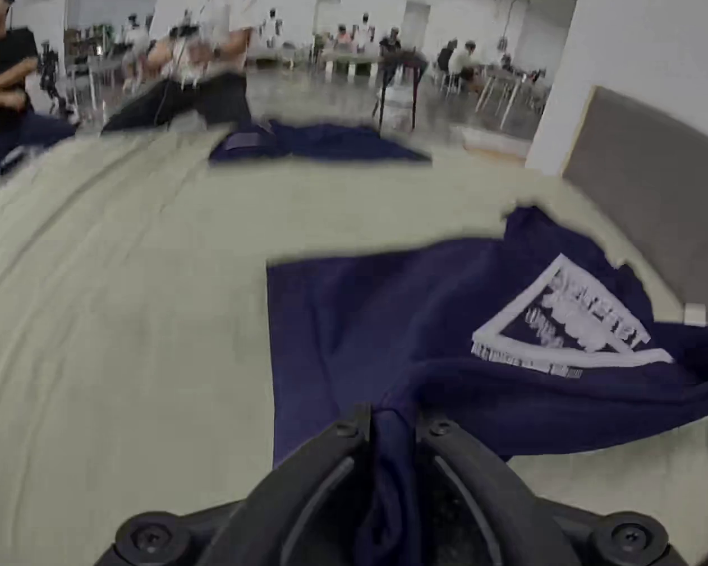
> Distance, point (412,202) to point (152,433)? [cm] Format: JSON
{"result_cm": 55.5}
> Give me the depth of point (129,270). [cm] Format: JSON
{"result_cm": 38.7}
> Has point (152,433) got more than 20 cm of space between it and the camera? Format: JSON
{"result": true}
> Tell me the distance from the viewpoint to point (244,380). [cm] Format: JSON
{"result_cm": 29.7}
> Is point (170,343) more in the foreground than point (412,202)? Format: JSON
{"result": true}
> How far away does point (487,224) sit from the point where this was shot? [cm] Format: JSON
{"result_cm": 57.7}
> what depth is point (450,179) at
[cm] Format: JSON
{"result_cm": 71.9}
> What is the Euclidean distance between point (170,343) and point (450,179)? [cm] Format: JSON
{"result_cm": 67.0}
